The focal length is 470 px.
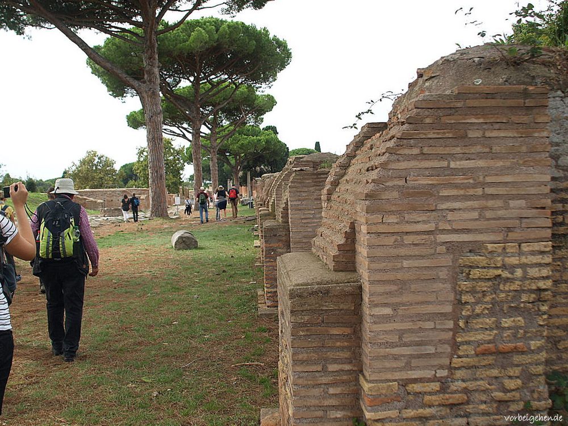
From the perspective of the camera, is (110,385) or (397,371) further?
(110,385)

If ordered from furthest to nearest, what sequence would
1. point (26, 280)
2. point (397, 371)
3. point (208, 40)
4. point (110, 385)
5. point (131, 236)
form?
point (208, 40), point (131, 236), point (26, 280), point (110, 385), point (397, 371)

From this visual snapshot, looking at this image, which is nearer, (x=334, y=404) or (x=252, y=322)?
(x=334, y=404)

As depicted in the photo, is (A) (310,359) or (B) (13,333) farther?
(B) (13,333)

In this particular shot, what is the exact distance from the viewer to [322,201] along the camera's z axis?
362cm

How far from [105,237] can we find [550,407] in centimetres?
1441

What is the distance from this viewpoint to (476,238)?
2.42m

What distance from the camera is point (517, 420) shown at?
8.00 feet

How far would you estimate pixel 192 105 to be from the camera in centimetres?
2505

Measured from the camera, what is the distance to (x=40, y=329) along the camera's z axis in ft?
17.7

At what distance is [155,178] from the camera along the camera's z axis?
18.5m

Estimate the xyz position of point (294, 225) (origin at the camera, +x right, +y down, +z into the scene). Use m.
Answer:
(0.13, 0.15, 5.59)

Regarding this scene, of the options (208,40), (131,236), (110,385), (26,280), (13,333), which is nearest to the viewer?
(110,385)

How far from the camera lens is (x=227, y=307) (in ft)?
20.3

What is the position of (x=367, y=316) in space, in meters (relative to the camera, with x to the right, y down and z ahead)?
(0.43, 0.53, 2.41)

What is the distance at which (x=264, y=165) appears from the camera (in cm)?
4284

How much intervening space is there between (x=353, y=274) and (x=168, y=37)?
19695 mm

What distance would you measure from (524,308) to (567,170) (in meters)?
0.88

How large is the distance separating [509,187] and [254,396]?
95.6 inches

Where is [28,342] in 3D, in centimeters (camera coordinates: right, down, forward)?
(-270, 136, 495)

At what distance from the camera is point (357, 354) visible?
2.55 meters

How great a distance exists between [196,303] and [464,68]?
15.8ft

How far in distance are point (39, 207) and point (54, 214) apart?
23 cm
